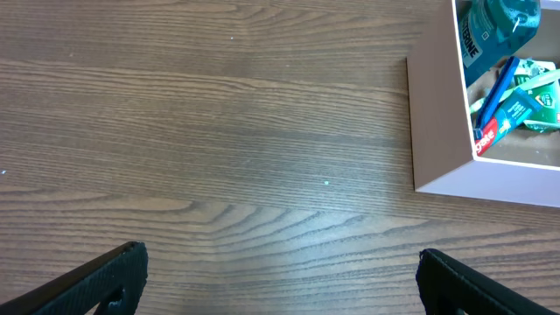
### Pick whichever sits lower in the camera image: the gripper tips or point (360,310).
point (360,310)

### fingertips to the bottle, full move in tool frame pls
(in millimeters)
185 millimetres right / 69 millimetres up / 194 millimetres forward

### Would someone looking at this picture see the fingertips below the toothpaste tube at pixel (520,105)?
yes

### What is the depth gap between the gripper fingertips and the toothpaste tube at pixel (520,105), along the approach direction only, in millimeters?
about 241 millimetres

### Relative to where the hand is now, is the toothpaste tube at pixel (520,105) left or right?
right

